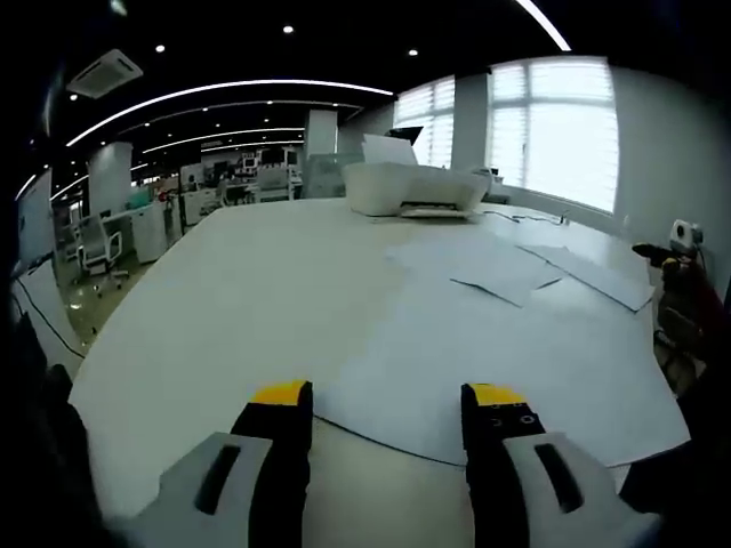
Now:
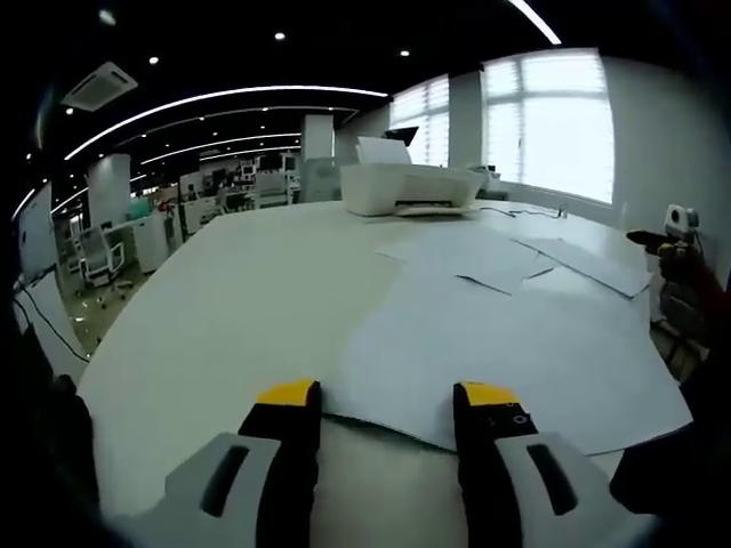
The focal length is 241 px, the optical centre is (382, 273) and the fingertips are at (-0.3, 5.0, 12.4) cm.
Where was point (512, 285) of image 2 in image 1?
[520, 295]
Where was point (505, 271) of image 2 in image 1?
[512, 279]
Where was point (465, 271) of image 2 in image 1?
[472, 278]
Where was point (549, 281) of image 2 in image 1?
[556, 292]
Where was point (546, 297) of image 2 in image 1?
[552, 307]
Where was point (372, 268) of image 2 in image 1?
[379, 272]
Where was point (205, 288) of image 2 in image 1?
[203, 286]
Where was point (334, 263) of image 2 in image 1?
[338, 264]
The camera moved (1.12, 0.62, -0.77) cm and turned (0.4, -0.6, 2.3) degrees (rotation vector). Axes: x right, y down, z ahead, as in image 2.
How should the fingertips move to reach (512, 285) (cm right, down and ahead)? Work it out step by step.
Match in image 1: (520, 295)
Lens distortion: too large to triangulate
Depth by eye: about 25.3 cm
Right of the camera: about 15.1 cm
Down from the camera: about 1.5 cm
Offset = (right, down, depth) - fingertips = (15.1, 1.5, 25.3) - (-0.3, 5.0, 12.4) = (15.4, -3.5, 12.9) cm
Between the fingers? no
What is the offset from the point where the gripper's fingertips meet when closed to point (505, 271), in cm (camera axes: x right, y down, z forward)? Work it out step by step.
Match in image 1: (512, 279)
Lens distortion: too large to triangulate
Depth by eye: about 29.5 cm
Right of the camera: about 16.5 cm
Down from the camera: about -0.3 cm
Offset = (right, down, depth) - fingertips = (16.5, -0.3, 29.5) - (-0.3, 5.0, 12.4) = (16.8, -5.3, 17.1) cm
Between the fingers? no
